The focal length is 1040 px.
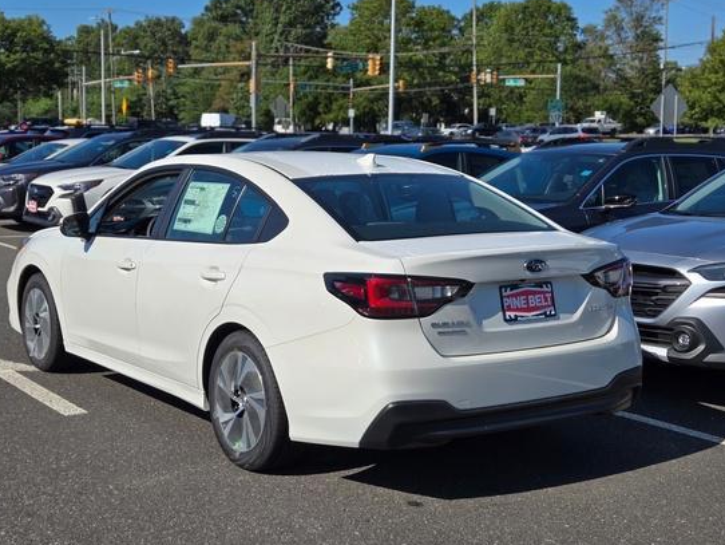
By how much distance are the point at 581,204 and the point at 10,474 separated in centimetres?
621

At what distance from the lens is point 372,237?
4.86 meters

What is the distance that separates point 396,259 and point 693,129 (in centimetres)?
7210

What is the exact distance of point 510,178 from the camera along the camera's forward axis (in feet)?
35.3

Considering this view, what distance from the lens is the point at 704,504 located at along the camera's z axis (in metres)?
4.79

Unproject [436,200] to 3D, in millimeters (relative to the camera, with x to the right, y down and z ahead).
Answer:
(393, -382, 5513)

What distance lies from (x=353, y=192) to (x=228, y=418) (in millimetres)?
1314

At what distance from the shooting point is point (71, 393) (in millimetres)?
6636

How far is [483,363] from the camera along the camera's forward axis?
181 inches

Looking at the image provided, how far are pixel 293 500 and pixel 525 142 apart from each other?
41.7m

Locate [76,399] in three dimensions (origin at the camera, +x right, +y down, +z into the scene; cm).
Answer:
(-179, 79, 647)

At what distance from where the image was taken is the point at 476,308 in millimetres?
4631

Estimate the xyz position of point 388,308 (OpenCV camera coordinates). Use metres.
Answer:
(0.11, 0.15, 4.46)

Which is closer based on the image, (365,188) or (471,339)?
(471,339)

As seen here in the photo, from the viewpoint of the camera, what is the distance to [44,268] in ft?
22.9

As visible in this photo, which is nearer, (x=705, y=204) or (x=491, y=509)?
(x=491, y=509)

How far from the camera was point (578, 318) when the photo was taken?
4951 millimetres

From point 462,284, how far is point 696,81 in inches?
1999

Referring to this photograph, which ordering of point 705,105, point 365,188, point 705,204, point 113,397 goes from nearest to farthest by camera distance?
point 365,188
point 113,397
point 705,204
point 705,105

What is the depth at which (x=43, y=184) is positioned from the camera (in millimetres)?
15352

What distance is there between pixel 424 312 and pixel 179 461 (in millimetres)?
1621

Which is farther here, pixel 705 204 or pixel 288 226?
pixel 705 204

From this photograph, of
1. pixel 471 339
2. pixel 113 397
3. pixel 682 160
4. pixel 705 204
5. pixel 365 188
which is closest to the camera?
pixel 471 339
